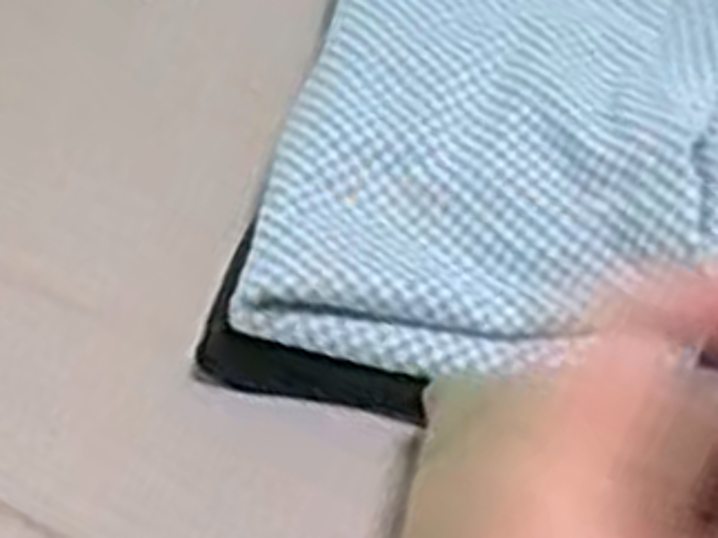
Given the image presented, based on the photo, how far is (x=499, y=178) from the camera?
0.630m

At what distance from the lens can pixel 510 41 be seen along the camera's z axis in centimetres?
67.4

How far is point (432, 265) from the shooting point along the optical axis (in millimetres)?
611

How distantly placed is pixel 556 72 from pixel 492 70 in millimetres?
25

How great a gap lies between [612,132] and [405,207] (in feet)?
0.274

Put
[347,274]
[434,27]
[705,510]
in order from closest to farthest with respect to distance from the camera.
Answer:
[705,510]
[347,274]
[434,27]

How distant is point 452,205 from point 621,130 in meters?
0.071

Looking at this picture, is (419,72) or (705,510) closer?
(705,510)

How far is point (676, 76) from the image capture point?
2.119 ft

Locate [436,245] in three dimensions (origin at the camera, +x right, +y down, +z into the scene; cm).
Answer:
(2.8, -0.9, 61.7)

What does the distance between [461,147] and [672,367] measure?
0.344m

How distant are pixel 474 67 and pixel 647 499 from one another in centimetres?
39.4

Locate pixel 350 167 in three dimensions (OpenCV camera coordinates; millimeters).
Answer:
(-3, -38, 640)

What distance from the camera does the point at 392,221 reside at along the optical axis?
0.625 m

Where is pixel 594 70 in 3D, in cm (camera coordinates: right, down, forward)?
(9.2, -7.8, 65.6)

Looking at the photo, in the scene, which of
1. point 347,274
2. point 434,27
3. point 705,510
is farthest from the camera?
point 434,27

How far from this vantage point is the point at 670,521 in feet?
0.945

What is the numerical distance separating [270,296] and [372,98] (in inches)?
3.92

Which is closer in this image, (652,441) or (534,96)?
(652,441)

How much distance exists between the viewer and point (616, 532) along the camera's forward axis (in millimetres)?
290

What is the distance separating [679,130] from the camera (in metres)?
0.625

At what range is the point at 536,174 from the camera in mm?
628
